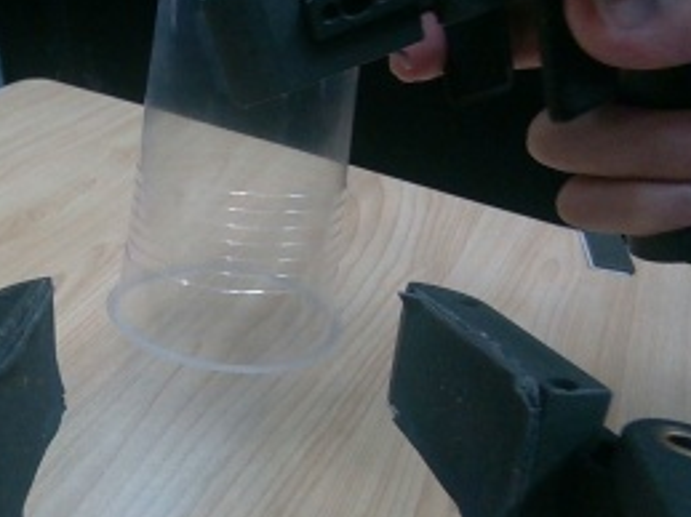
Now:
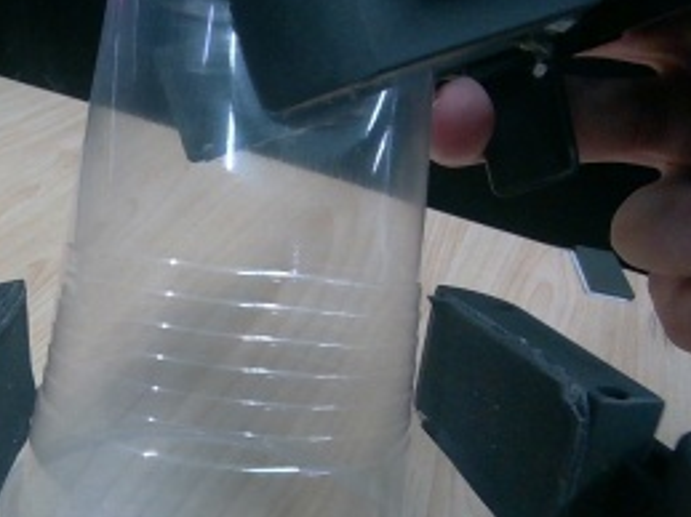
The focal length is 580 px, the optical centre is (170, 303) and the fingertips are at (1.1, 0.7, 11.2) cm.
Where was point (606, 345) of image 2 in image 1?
[603, 316]
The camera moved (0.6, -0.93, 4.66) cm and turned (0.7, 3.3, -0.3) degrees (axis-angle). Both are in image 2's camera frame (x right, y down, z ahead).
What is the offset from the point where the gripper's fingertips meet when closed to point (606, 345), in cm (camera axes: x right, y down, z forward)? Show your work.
Match in image 1: (603, 316)
Lens distortion: small
With the camera's turn undone = (603, 316) rotated by (-0.7, -3.3, 0.3) degrees = (553, 325)
Parallax in x = 553 - 606 = -53 px
Pixels from centre = 553 - 170 = 383 px
Depth = (focal length × move right - pixels from centre × move ahead) / parallax = (580 × 0.6 - 383 × 4.66) / (-53) = (348 - 1784.78) / (-53) = -1436.78 / (-53) = 27.1 cm
Right of the camera ≈ 20.7 cm
Down from the camera ≈ 2.0 cm
Offset = (right, down, depth) - fingertips = (20.7, 2.0, 27.1) - (1.1, 0.7, 11.2) = (19.6, 1.3, 15.9) cm
Between the fingers? no
